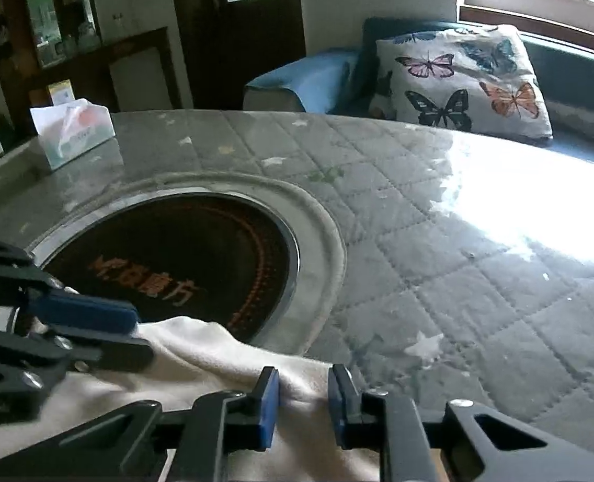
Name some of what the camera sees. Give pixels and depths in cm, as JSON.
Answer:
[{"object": "quilted table", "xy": [484, 286], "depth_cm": 22.8}]

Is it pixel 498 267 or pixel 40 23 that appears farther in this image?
pixel 40 23

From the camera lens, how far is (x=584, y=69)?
1163 mm

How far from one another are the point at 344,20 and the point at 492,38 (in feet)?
2.532

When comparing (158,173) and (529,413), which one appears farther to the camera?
(158,173)

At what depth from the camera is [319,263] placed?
26.5cm

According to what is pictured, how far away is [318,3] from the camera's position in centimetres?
172.1

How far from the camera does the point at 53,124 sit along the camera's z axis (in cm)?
48.4

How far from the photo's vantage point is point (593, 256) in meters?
0.240

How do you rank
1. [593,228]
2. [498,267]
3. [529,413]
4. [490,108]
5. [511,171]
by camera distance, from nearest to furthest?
1. [529,413]
2. [498,267]
3. [593,228]
4. [511,171]
5. [490,108]

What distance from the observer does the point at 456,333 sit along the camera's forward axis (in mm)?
201

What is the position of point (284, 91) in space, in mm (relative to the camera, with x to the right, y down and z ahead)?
(-42, -489, 1200)

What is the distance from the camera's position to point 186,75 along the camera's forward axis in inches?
92.85

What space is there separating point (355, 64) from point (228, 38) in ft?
3.649

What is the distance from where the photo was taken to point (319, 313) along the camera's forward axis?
0.744 feet

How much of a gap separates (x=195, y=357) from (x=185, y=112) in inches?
21.07

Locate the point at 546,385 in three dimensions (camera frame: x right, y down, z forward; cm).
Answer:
(13.2, 7.3, 16.4)

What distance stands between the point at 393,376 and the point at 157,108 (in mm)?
2813
